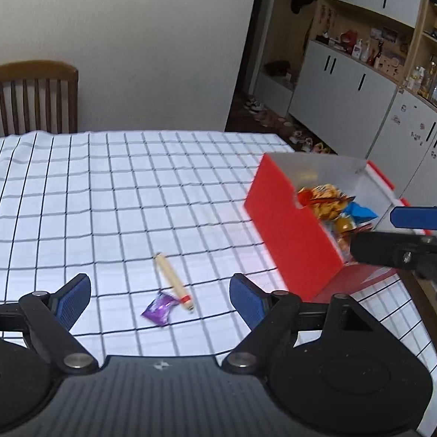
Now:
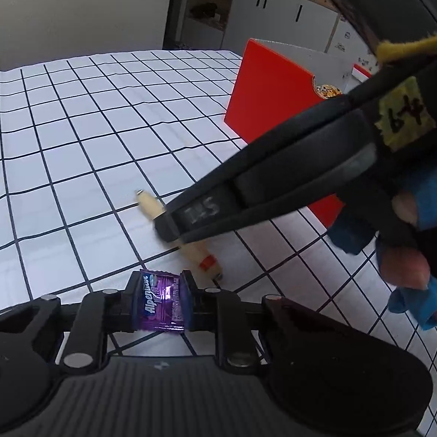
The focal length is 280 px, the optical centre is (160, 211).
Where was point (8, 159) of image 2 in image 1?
[94, 211]
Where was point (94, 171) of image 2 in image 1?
[147, 230]
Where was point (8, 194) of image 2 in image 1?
[92, 234]
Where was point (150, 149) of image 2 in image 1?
[186, 221]
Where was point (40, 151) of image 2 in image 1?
[115, 210]
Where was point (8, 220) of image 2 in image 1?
[90, 250]
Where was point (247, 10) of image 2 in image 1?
[315, 73]
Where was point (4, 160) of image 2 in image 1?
[92, 210]
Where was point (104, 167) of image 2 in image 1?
[154, 229]
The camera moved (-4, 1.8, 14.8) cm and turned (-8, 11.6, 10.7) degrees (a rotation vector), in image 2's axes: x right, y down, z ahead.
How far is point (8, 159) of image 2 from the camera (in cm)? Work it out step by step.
Same point in image 1: (94, 211)
Lens distortion: too large to triangulate
Estimated depth ≈ 22.8 cm
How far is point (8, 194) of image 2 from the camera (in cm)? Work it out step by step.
Same point in image 1: (92, 234)
Lens distortion: too large to triangulate
Estimated depth ≈ 20.3 cm
